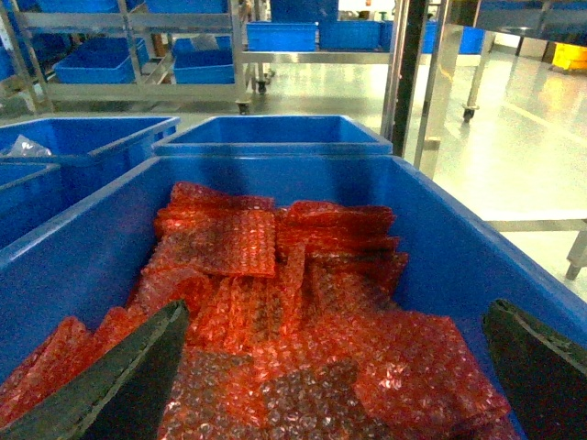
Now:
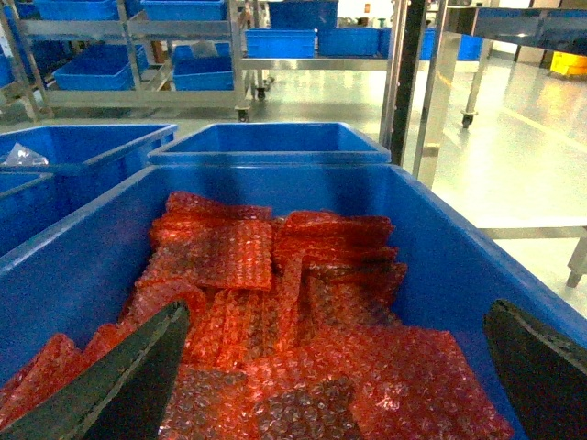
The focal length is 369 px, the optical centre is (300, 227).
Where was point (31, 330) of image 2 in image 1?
[44, 312]
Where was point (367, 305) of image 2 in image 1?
[369, 293]
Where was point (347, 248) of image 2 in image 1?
[349, 238]
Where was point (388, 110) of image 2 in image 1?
[390, 103]
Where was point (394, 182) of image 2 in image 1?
[396, 173]
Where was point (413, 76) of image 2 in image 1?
[414, 69]
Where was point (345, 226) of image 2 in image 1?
[347, 216]
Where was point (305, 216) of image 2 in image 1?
[308, 206]
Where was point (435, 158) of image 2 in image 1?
[436, 151]
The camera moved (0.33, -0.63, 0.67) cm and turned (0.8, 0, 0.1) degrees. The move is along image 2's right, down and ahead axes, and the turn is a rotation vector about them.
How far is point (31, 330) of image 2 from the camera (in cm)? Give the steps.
Match in image 1: (44, 312)
Lens distortion: small
With the camera's turn undone = (44, 312) rotated by (-0.8, 0, -0.1) degrees = (43, 318)
Disparity in x = 43 - 31 = 12 px
Pixels from centre = 43 - 300 = -257 px
Depth = (focal length * move right - pixels from centre * move ahead) / disparity = (369 * 0.33 - (-257) * 0.67) / 12 = (121.77 - (-172.19)) / 12 = 293.96 / 12 = 24.5 cm
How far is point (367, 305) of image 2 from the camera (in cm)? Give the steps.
Match in image 1: (369, 293)
Lens distortion: small
With the camera's turn undone = (369, 293) rotated by (-0.8, 0, -0.1) degrees = (369, 298)
Disparity in y = 298 - 305 = -7 px, too small to triangulate
Depth by eye ~ 38.5 cm
